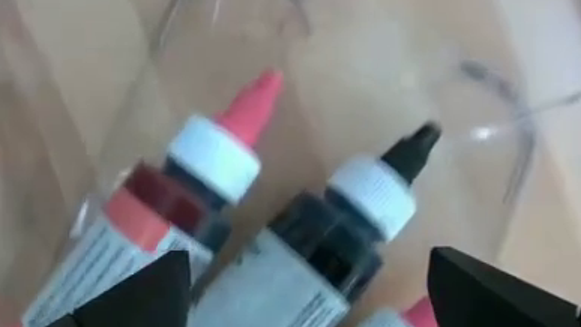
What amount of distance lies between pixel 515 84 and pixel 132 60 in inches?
5.65

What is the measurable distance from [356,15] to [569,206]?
0.365 ft

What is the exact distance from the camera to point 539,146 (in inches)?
7.58

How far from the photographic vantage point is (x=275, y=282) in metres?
0.13

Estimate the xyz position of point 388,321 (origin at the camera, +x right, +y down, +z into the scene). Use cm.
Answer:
(2.9, 4.7, 14.4)

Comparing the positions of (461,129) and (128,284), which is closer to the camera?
(128,284)

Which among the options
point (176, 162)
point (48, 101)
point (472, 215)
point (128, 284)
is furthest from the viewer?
point (472, 215)

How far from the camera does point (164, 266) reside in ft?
0.30

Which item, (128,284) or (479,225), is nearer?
(128,284)

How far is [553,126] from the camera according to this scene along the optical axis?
0.638 ft

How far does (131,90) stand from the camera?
16.8cm

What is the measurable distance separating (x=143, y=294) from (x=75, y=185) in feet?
0.32

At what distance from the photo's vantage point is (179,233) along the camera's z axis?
129 mm

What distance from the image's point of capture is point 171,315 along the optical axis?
87 millimetres

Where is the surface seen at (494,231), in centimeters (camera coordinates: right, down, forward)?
(7.7, 2.6, 18.6)

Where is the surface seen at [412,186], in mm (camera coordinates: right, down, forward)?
(45, 9, 182)

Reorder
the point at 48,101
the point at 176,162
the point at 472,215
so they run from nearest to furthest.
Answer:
the point at 176,162 → the point at 48,101 → the point at 472,215

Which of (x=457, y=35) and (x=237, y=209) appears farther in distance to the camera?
(x=457, y=35)

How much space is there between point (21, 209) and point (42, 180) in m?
0.01

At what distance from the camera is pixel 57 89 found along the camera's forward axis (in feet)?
0.54

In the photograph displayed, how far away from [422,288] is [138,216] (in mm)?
107

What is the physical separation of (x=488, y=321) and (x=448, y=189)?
10.7 cm

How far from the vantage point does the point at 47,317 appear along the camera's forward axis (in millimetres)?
125
